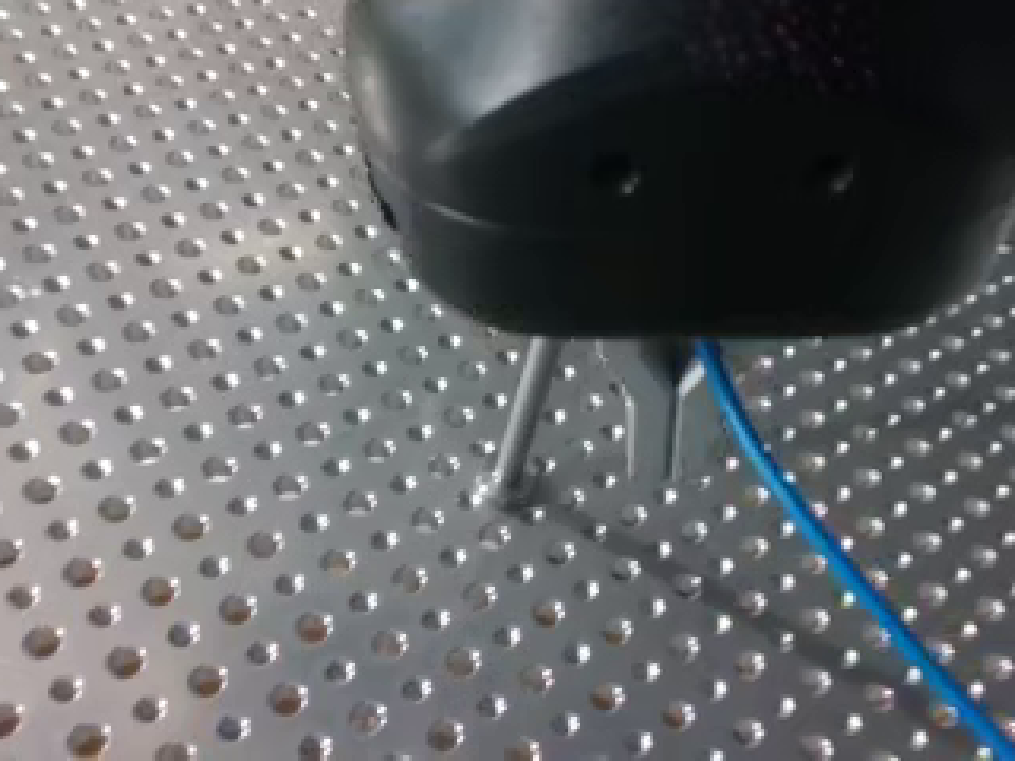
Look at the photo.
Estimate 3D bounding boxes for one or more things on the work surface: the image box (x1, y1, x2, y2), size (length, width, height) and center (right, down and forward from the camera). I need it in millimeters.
gray metal rod: [492, 339, 565, 488], [9, 5, 68], [4, 13, 269] mm

